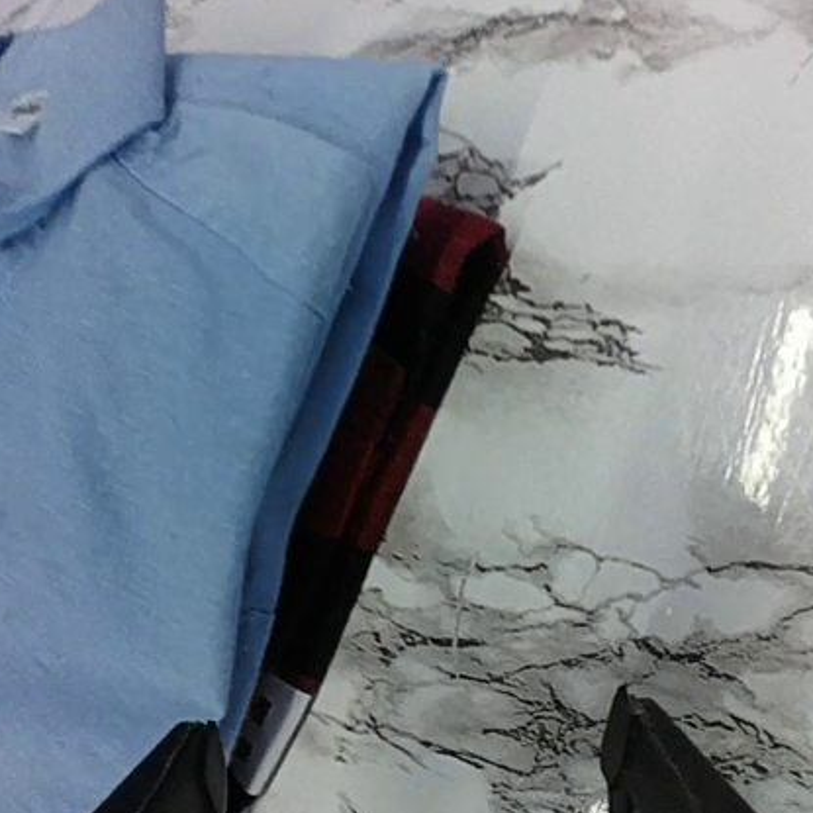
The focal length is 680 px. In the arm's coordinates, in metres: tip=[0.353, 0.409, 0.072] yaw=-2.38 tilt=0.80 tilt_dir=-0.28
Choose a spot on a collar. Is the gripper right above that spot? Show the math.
Collar: at (47, 100)
Spot straight below the gripper: (514, 686)
Gap right in the picture ~ -0.103 m
Gap up in the picture ~ 0.153 m
Picture right, in the arm's axes = (cos(yaw), sin(yaw)) = (cos(-2.38), sin(-2.38)) = (-0.724, -0.690)
Picture up, in the arm's axes = (-sin(yaw), cos(yaw)) = (0.690, -0.724)
Move = gap right * picture right + gap up * picture up = -0.103 * (-0.724, -0.690) + 0.153 * (0.690, -0.724) = (0.180, -0.040) m
Goal = tip + move = (0.353, 0.409) + (0.180, -0.040) = (0.533, 0.369) m
Distance to move = sqrt(0.180**2 + (-0.040)**2) = 0.184 m
Lined up (within 0.02 m)? 0.184 >= 0.02, so no
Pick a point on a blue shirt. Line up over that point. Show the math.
Blue shirt: at (104, 292)
Spot straight below the gripper: (514, 686)
Gap right in the picture ~ -0.068 m
Gap up in the picture ~ 0.087 m
Picture right, in the arm's axes = (cos(yaw), sin(yaw)) = (cos(-2.38), sin(-2.38)) = (-0.724, -0.690)
Picture up, in the arm's axes = (-sin(yaw), cos(yaw)) = (0.690, -0.724)
Move = gap right * picture right + gap up * picture up = -0.068 * (-0.724, -0.690) + 0.087 * (0.690, -0.724) = (0.109, -0.016) m
Goal = tip + move = (0.353, 0.409) + (0.109, -0.016) = (0.462, 0.393) m
Distance to move = sqrt(0.109**2 + (-0.016)**2) = 0.110 m
Lined up before the move (within 0.02 m)? 0.110 >= 0.02, so no
